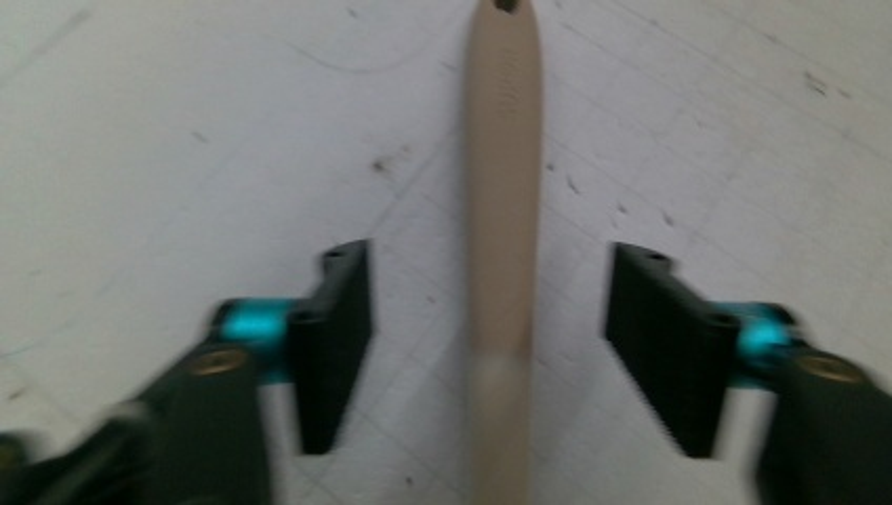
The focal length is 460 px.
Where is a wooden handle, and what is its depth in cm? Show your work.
Location: (503, 55)
Edge pixels: (470, 252), (535, 252)
Size in pixels = 535 - 470 = 65 px
Physical size ~ 1.8 cm
Depth = focal length * physical size / size in pixels = 460 * 1.8 / 65 = 12.7 cm
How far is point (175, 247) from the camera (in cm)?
13.0
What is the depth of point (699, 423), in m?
0.070
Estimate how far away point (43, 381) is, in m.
0.119
